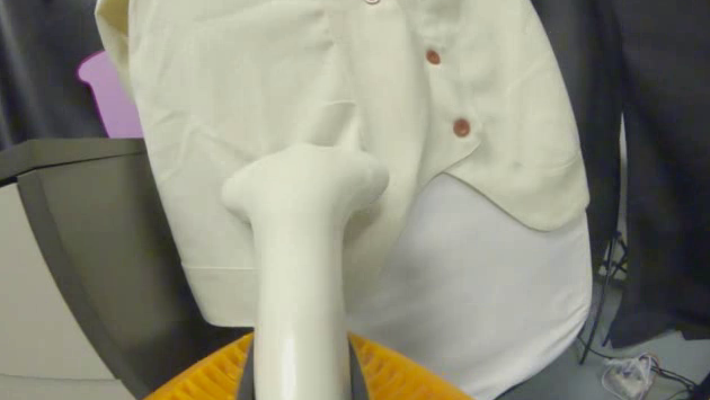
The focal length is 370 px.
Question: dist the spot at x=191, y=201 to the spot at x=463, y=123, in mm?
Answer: Best guess: 249mm.

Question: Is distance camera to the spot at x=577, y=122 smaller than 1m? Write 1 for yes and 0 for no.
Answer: 1

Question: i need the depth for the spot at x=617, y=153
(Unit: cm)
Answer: Looks like 81.4cm.

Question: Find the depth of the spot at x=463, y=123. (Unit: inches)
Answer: Its depth is about 12.5in.

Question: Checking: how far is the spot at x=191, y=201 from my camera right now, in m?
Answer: About 0.278m.

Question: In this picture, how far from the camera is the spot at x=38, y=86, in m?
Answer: 0.547m.

